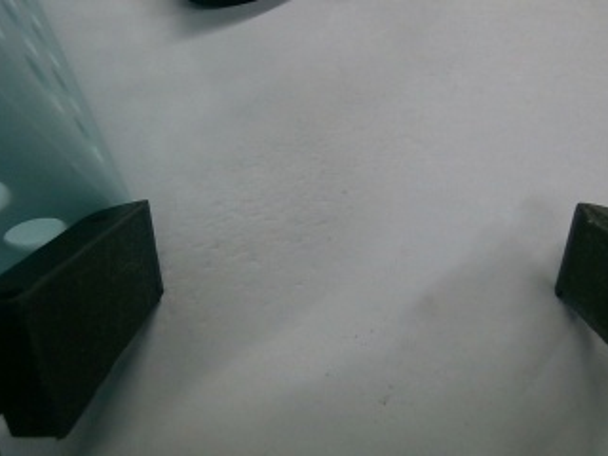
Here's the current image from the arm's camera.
d(the point at x=92, y=270, the point at x=175, y=344) (cm)	3.4
d(the point at x=489, y=141, the point at x=597, y=173) (cm)	3.0
d(the point at x=373, y=154, the point at x=156, y=261) (cm)	6.1
the point at x=373, y=154 depth value (cm)	11.2
the point at x=489, y=141 distance to camera (cm)	11.2
camera range to the point at x=92, y=270 (cm)	6.7
distance camera to the point at x=534, y=118 (cm)	11.5
distance from camera to the point at x=156, y=261 (cm)	9.0
